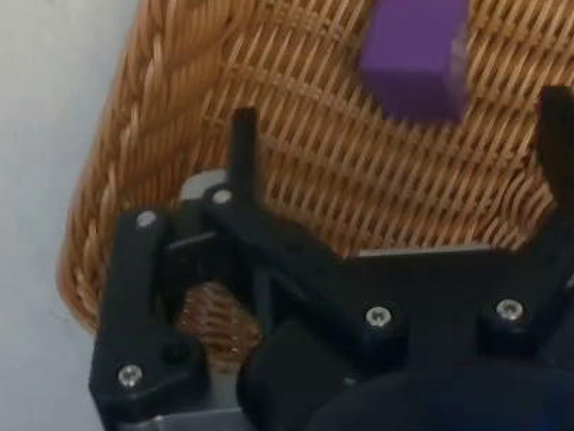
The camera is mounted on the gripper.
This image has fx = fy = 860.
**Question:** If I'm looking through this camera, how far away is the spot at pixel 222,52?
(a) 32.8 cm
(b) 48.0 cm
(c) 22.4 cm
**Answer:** (a) 32.8 cm

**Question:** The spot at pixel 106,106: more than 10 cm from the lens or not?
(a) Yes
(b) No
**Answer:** (a) Yes

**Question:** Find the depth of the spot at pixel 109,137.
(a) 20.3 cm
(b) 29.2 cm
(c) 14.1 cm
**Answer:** (b) 29.2 cm

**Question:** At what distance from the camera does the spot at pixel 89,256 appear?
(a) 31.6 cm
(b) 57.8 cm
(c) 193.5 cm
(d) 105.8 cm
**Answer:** (a) 31.6 cm

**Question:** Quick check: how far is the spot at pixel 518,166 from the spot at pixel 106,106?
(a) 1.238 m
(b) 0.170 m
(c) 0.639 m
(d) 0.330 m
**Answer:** (b) 0.170 m

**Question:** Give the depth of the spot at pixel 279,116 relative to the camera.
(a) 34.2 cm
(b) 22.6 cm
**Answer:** (a) 34.2 cm

